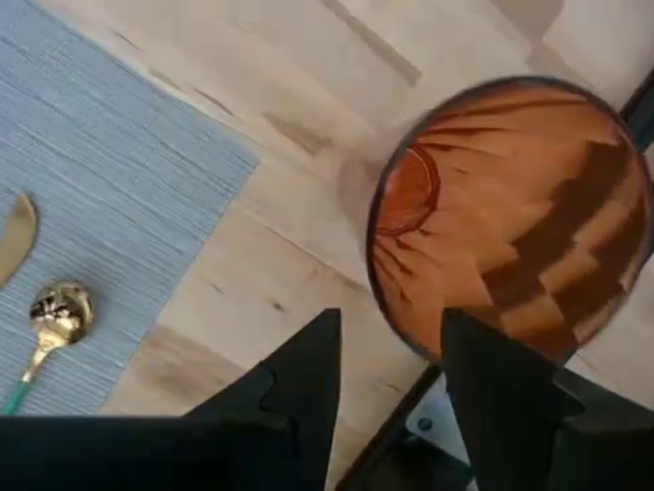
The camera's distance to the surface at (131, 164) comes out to 258 mm.
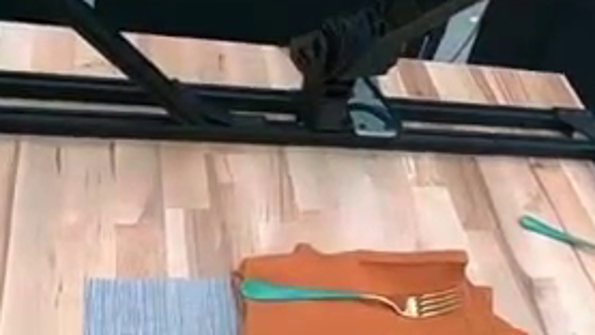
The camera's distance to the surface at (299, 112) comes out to 798 mm.
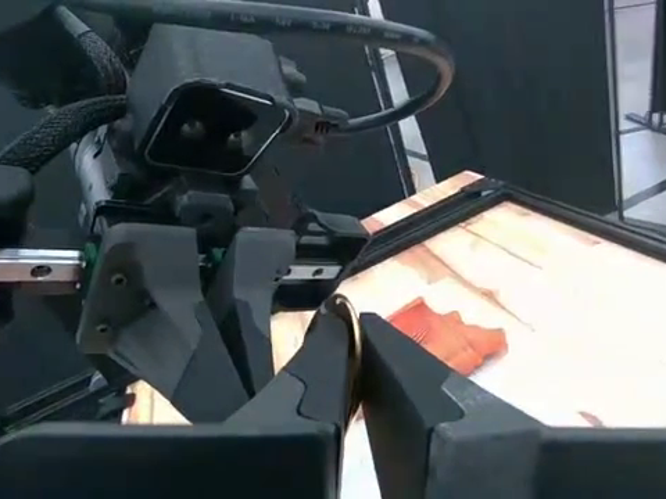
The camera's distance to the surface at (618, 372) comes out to 455 mm.
